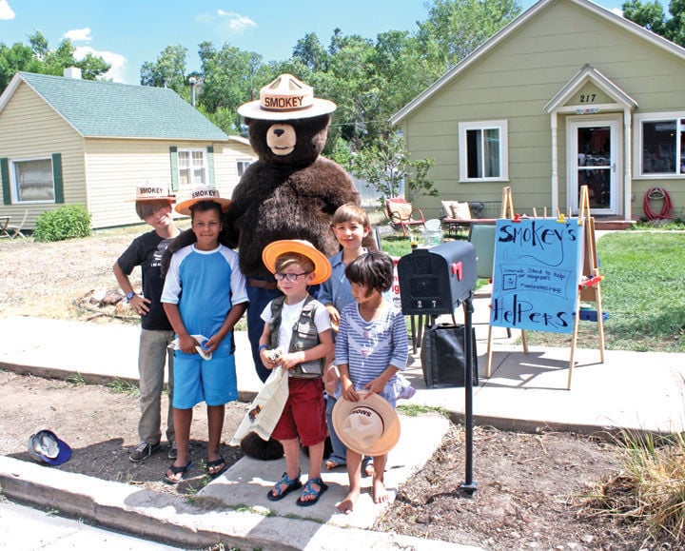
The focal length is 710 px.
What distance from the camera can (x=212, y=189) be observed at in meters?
4.16

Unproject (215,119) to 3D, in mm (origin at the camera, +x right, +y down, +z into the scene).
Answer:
(-8046, -9885, 44906)

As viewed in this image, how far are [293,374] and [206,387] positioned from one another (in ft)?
2.39

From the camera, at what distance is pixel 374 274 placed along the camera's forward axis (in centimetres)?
339

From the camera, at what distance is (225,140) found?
25.2m

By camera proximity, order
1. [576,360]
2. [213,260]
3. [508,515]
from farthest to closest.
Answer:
1. [576,360]
2. [213,260]
3. [508,515]

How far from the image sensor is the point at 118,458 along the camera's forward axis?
4.63 metres

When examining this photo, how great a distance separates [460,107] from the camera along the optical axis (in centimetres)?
1664

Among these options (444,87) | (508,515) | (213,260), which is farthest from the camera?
(444,87)

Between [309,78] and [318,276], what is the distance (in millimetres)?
45596

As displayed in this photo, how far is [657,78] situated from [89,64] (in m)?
46.8

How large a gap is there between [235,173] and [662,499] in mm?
24341

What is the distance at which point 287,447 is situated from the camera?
3801mm

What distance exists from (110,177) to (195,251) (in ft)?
60.1

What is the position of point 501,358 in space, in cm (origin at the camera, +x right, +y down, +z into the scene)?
(136, 71, 607)

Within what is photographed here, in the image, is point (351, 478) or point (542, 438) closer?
point (351, 478)

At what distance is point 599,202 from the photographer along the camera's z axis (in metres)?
16.1

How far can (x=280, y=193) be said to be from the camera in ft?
14.2

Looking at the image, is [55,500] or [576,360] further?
[576,360]

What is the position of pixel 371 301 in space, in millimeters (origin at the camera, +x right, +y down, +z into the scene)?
(145, 129, 3549)

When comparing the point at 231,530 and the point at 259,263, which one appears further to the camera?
the point at 259,263

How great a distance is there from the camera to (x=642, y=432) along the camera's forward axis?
412 cm

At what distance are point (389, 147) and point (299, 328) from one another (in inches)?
545
